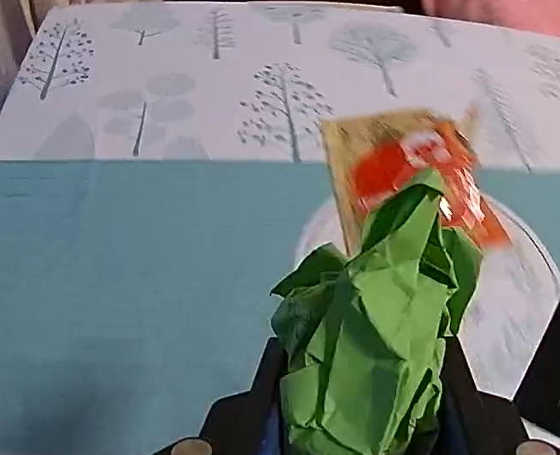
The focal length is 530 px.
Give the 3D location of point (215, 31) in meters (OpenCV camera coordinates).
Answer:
(-0.069, -0.196, 0.508)

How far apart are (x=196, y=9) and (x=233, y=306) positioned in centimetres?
34.6

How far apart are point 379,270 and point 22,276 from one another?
0.309 meters

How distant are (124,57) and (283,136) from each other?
0.594 ft

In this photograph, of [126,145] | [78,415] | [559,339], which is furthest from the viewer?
[126,145]

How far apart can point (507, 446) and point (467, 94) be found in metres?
0.466

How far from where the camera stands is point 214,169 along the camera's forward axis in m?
0.399

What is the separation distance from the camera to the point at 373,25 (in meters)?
0.543

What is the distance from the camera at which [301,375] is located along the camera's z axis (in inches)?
3.54

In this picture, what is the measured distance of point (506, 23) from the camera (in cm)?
85.0

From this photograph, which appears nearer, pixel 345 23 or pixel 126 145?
pixel 126 145

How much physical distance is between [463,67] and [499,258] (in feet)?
0.788

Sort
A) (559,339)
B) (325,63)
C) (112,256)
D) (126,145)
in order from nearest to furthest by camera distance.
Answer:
(559,339) → (112,256) → (126,145) → (325,63)

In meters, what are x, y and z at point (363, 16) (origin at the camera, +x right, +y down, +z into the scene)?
(0.088, -0.233, 0.551)

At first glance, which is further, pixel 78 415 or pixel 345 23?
pixel 345 23

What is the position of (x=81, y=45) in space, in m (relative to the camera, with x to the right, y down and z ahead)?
(-0.201, -0.176, 0.479)

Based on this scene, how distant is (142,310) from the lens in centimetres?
32.7

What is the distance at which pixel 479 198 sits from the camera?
1.279 feet

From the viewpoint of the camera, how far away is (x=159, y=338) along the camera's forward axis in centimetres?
31.7

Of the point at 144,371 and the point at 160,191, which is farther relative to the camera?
the point at 160,191

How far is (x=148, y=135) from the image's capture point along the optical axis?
0.415 meters

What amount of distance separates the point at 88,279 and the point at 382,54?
35.4 centimetres

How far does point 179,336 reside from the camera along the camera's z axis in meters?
0.319
